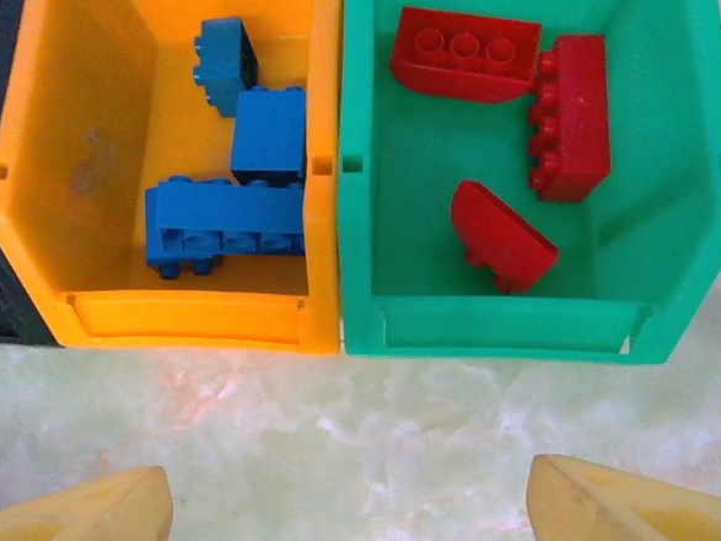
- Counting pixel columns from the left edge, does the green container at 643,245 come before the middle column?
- no
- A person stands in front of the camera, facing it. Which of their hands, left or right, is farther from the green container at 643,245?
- right
